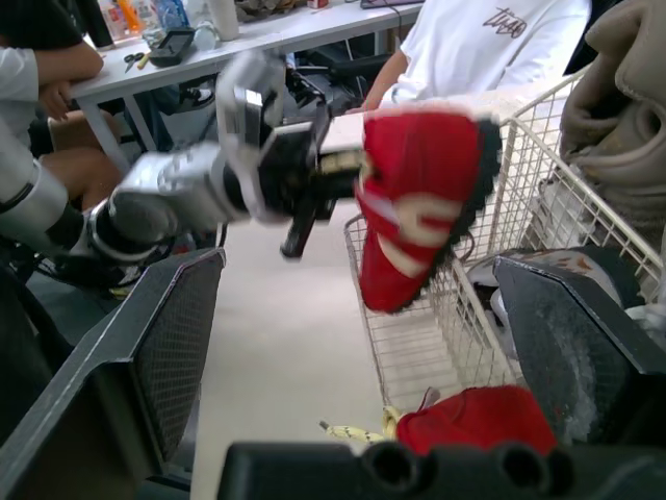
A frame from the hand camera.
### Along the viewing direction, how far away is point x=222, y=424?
Approx. 34.9 cm.

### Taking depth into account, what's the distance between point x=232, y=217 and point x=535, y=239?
Approx. 26.4 cm.

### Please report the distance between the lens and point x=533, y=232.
Approx. 35.1 cm.

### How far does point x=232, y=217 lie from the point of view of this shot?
Approx. 32.7 cm.

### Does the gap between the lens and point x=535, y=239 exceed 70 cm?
No.

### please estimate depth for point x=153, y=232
Approx. 35.2 cm.

